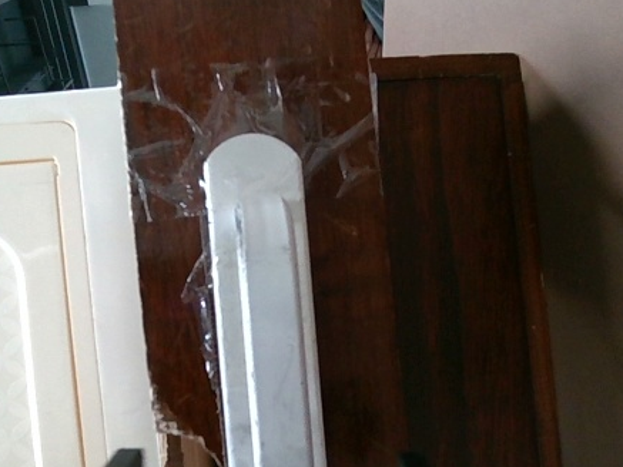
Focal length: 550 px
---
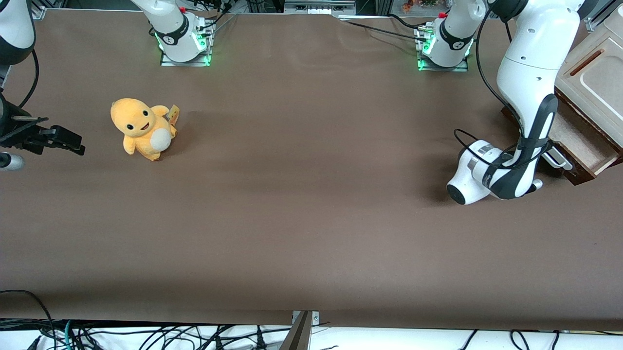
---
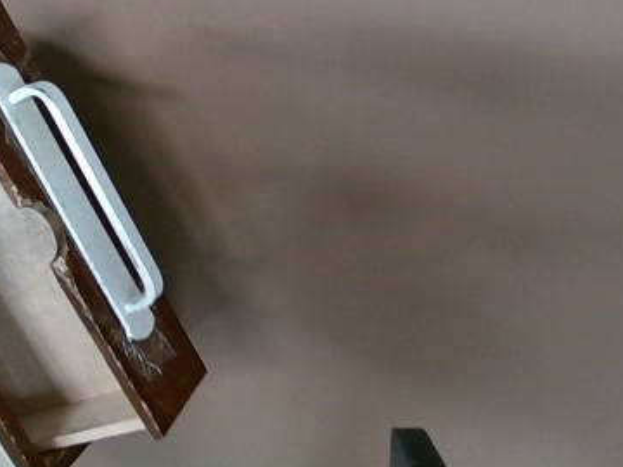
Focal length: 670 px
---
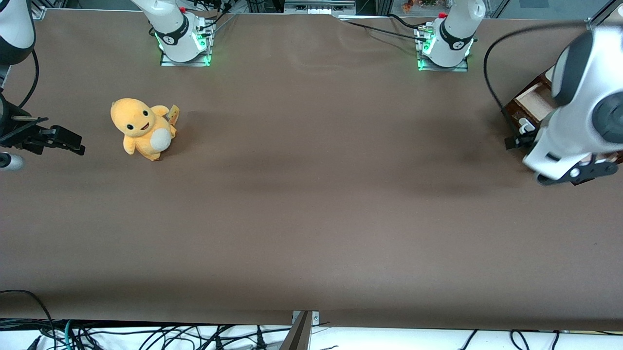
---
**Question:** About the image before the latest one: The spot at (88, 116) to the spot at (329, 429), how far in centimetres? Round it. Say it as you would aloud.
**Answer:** Thirty-eight centimetres

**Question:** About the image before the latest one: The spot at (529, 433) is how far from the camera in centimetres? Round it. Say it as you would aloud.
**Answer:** Sixty-one centimetres

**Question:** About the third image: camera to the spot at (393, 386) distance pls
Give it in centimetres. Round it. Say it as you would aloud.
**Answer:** Sixty-two centimetres

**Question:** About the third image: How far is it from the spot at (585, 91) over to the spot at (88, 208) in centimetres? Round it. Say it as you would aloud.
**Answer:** Thirty-four centimetres

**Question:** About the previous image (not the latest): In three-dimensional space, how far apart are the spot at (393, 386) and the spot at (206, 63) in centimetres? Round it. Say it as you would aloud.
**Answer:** Thirty-three centimetres

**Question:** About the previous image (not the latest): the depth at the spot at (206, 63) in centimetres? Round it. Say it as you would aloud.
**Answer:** Fifty-four centimetres

